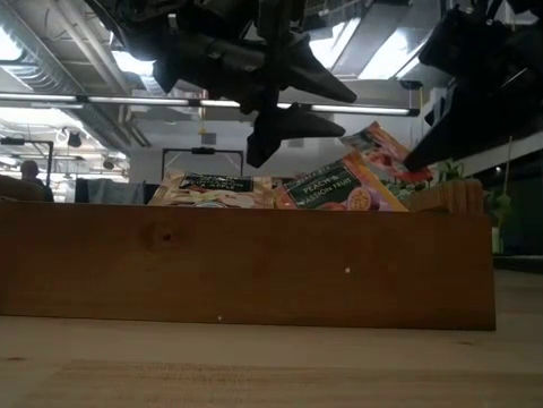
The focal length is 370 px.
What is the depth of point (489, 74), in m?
0.299
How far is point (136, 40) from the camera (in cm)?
39.4
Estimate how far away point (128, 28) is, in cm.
38.3
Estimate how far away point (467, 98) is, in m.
0.309
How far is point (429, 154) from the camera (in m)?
0.333
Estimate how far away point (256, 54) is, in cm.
36.6
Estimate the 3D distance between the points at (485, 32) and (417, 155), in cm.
11.0
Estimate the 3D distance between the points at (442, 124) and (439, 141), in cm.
1.5
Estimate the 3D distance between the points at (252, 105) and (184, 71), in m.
0.085
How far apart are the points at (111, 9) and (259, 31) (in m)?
0.172
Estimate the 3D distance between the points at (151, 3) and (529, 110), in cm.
36.1
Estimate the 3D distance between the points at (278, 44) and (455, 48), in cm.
15.5
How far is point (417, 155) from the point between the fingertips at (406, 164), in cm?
1.3
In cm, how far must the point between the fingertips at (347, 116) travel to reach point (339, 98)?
2.3
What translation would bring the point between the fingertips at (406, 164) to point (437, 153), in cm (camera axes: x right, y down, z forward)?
2.0, -0.9, -1.5
